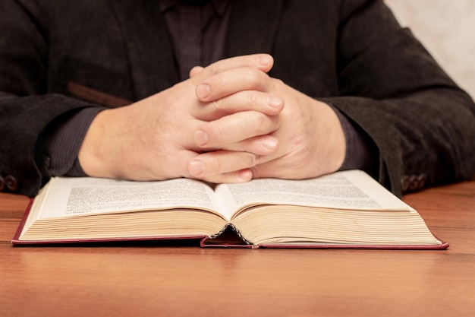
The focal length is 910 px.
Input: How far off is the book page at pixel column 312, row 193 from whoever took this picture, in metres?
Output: 0.707 metres
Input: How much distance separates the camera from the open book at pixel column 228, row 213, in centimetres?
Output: 65.7 centimetres
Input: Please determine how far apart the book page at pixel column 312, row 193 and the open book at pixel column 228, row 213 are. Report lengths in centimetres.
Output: 8.3 centimetres
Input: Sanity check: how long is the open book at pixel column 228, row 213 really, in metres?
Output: 0.301 metres
